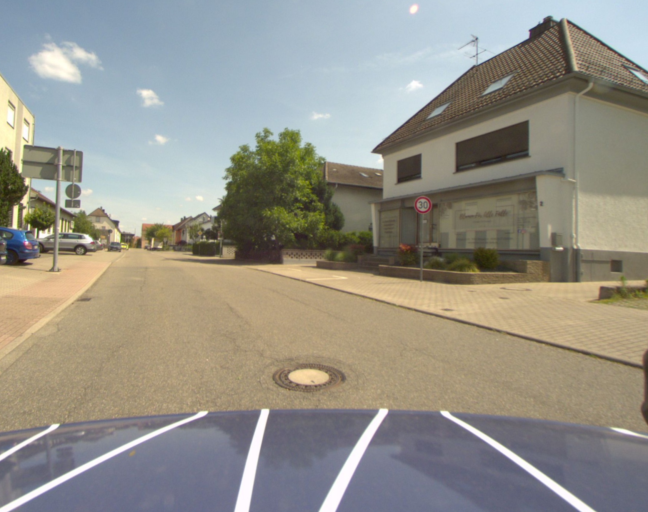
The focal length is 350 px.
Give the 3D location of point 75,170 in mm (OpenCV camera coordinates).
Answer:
(-9674, -3302, 12022)

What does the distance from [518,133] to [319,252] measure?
13024mm

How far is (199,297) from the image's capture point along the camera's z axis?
30.5ft

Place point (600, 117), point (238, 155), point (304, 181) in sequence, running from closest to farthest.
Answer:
point (600, 117), point (238, 155), point (304, 181)

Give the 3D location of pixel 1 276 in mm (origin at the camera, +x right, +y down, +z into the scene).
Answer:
(-10619, 722, 9956)

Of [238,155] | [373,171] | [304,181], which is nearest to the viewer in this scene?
[238,155]

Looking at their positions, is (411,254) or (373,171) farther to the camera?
(373,171)

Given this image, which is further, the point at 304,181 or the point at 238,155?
the point at 304,181

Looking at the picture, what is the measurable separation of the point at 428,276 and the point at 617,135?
9.93m

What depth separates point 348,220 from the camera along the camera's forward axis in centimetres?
2951

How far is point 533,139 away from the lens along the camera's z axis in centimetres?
1525

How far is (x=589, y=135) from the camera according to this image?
14.8m

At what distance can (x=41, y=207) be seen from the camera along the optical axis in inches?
1148

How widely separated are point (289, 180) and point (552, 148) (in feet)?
49.9

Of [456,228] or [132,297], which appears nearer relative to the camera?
[132,297]

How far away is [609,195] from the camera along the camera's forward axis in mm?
15519

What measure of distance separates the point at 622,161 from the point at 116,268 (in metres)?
22.0

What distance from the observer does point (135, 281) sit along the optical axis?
38.6ft

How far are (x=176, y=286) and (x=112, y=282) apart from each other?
8.10ft

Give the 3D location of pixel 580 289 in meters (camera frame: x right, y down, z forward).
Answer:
(8.13, 1.03, 13.10)

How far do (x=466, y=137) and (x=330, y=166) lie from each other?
16.0 metres

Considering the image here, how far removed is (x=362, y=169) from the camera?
34.7 meters

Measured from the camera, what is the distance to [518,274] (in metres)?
13.6
